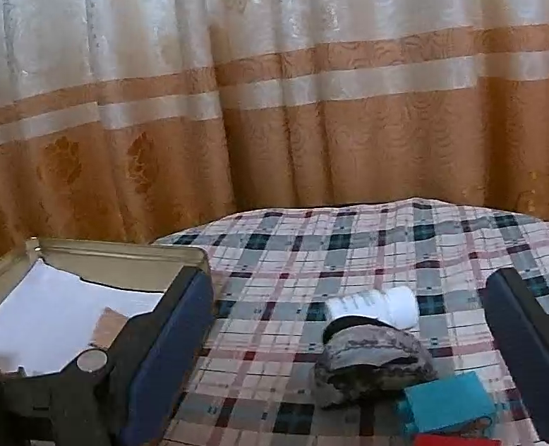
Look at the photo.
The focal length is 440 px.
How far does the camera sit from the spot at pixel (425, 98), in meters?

0.445 meters, roughly.

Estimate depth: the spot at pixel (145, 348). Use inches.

Depth: 3.4 inches.

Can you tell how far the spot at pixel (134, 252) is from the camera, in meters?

0.365 meters or so.

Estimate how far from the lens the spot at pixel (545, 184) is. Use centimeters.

Around 46.5 centimeters.

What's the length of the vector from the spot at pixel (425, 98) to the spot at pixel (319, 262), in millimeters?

The distance is about 220 millimeters.

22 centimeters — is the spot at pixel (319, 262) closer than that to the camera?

No.

